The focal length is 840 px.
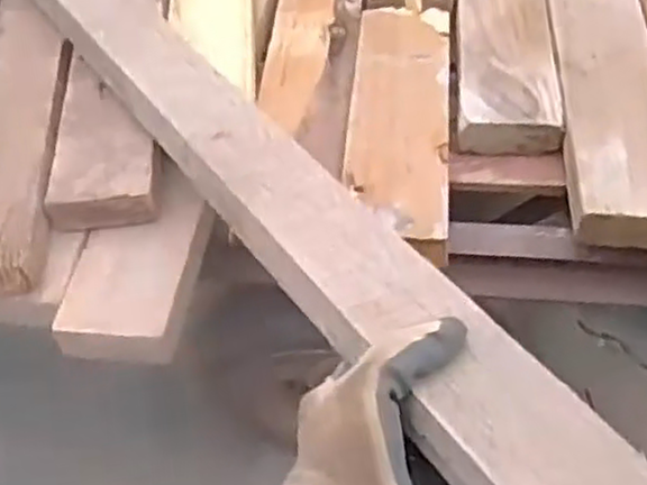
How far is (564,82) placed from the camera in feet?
2.49

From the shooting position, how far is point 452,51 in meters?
0.81

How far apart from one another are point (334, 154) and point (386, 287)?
244mm

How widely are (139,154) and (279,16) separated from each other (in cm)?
25.8

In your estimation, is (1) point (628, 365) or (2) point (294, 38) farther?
(1) point (628, 365)

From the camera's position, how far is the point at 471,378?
18.75 inches

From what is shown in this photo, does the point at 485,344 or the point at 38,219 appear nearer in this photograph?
the point at 485,344

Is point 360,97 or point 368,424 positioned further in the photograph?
point 360,97

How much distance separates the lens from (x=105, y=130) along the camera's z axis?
0.70 meters

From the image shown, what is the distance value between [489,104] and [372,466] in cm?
41.3

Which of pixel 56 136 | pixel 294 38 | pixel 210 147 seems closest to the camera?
pixel 210 147

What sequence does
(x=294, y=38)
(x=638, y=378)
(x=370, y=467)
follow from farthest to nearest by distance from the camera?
(x=638, y=378) → (x=294, y=38) → (x=370, y=467)

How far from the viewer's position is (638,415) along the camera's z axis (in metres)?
1.25

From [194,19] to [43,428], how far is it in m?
0.54

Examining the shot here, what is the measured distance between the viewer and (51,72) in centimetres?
75.0

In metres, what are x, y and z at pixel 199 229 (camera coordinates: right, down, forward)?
(-0.100, -0.011, 0.666)

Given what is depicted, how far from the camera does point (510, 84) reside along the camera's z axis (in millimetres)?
762

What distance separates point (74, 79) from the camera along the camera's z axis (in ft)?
2.43

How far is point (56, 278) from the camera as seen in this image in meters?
0.65

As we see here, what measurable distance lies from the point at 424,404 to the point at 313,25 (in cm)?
49.1

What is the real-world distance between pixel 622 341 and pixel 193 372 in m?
0.66

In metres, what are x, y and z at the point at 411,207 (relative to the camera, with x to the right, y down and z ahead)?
(0.069, -0.029, 0.678)

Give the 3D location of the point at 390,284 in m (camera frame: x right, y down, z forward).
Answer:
(0.040, 0.025, 0.520)
